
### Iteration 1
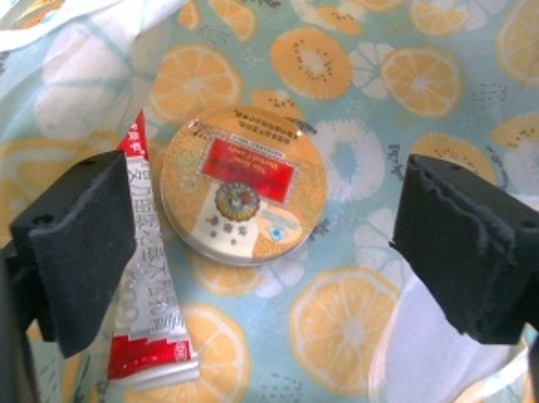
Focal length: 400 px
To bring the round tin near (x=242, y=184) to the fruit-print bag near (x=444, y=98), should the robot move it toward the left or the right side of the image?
Right

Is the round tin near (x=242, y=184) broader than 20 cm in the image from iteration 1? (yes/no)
No

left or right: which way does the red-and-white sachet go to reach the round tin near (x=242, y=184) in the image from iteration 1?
Right


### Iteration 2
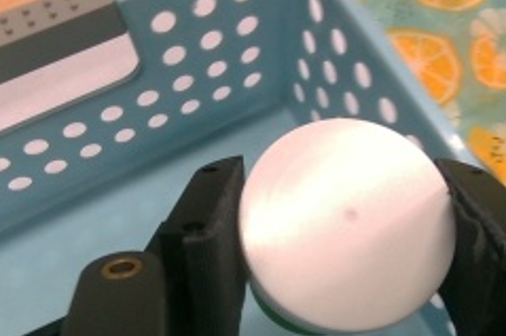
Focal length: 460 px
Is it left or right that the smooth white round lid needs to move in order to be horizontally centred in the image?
Left

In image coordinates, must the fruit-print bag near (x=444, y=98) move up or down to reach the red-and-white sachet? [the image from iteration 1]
Down

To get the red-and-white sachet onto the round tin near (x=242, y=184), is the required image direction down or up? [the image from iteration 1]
Up

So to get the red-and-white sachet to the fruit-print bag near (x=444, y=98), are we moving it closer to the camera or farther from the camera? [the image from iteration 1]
Farther

